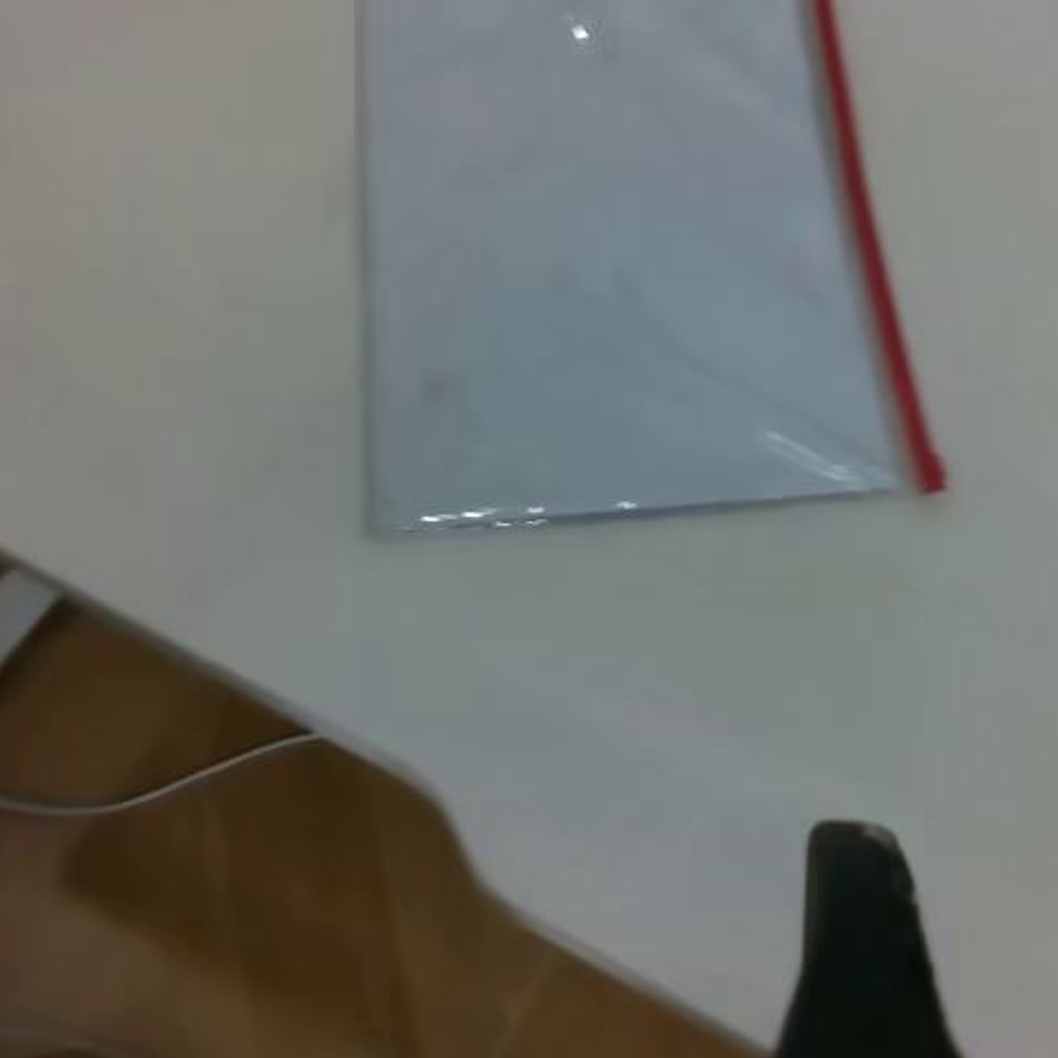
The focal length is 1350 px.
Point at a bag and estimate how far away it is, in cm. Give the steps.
Location: (598, 268)
Edge pixels: (362, 269), (881, 257)
Size in the image = √((881 − 362)² + (269 − 257)²) = 519 px
Actual size ≈ 23.4 cm
Distance = focal length × actual size / size in the image = 1350 × 23.4 / 519 = 60.9 cm
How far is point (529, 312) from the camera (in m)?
0.597
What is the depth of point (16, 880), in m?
1.325
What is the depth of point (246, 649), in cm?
51.6
